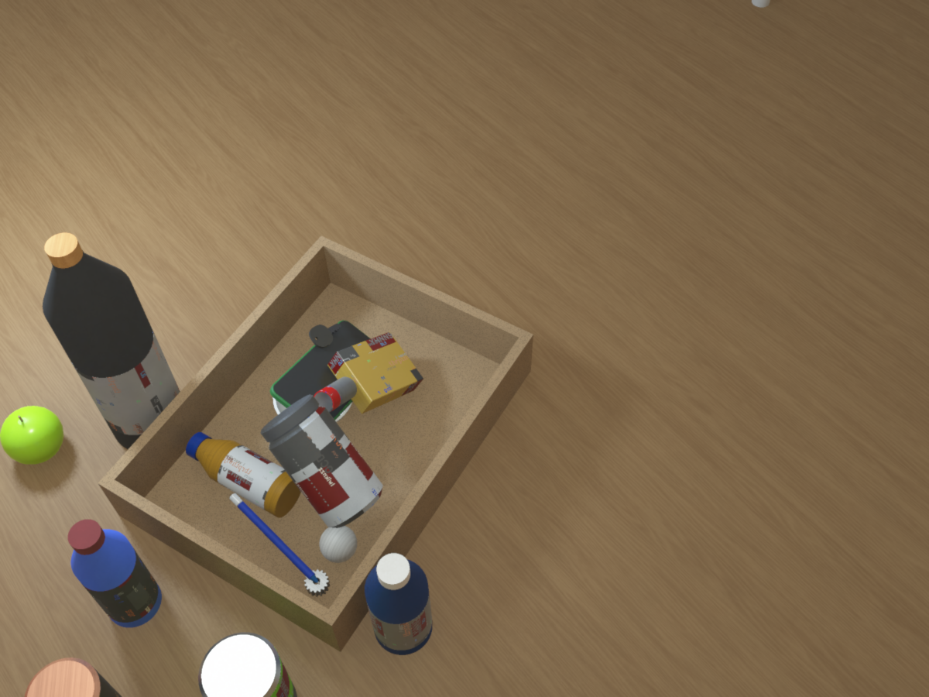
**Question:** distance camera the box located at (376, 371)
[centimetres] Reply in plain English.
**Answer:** The distance between the lens and the box located at (376, 371) is 115.5 cm.

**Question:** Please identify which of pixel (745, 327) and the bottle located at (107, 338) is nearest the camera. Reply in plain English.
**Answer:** Between pixel (745, 327) and the bottle located at (107, 338), the one more in the foreground is the bottle located at (107, 338).

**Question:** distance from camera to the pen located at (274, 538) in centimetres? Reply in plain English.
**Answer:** The pen located at (274, 538) has a depth from the camera of 106.4 cm.

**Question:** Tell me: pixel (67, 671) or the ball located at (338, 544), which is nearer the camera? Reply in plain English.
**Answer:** Between the ball located at (338, 544) and pixel (67, 671), the nearer to the camera turns out to be pixel (67, 671).

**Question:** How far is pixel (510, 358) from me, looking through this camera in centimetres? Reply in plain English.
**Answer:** Looking through the camera, pixel (510, 358) is about 114.3 cm away.

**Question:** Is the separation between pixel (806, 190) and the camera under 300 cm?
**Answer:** Yep.

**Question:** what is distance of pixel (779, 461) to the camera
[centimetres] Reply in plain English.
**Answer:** The photo places pixel (779, 461) at a depth of 114.6 cm.

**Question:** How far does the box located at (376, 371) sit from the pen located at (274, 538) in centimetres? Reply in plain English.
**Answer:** The box located at (376, 371) lies at a distance from the pen located at (274, 538) of about 22.0 cm.

